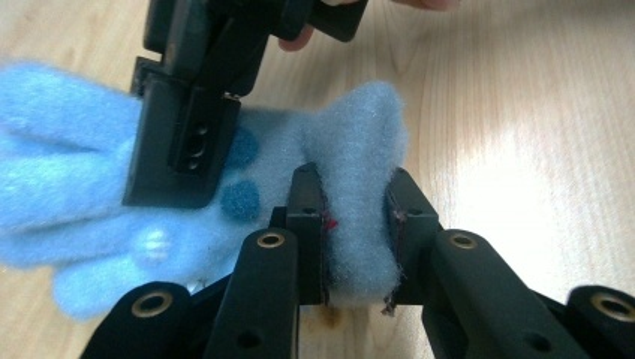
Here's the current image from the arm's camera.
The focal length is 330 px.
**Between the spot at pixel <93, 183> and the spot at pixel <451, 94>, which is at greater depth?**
spot at pixel <451, 94>

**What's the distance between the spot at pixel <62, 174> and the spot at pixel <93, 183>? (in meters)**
0.007

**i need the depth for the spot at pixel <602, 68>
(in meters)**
0.148

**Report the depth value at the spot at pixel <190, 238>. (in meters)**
0.092

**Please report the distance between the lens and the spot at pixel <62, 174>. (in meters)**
0.084

